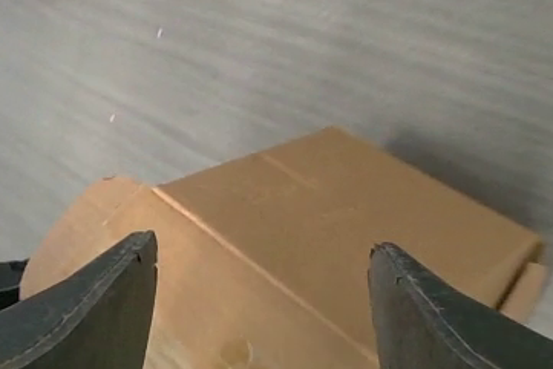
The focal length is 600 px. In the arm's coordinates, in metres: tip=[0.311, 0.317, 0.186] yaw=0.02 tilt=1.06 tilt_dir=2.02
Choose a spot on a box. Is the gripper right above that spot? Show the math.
Box: at (301, 270)
Going straight down, the gripper lands at: (474, 228)
Gap right in the picture ≈ -0.009 m
Gap up in the picture ≈ -0.009 m
Picture right, in the arm's axes = (cos(yaw), sin(yaw)) = (cos(0.02), sin(0.02)) = (1.000, 0.020)
Picture up, in the arm's axes = (-sin(yaw), cos(yaw)) = (-0.020, 1.000)
Move = gap right * picture right + gap up * picture up = -0.009 * (1.000, 0.020) + (-0.009) * (-0.020, 1.000) = (-0.009, -0.009) m
New position = tip + move = (0.311, 0.317) + (-0.009, -0.009) = (0.302, 0.308) m
Length of the move = sqrt((-0.009)^2 + (-0.009)^2) = 0.013 m
Lined up (within 0.02 m)? 0.013 < 0.02, so yes
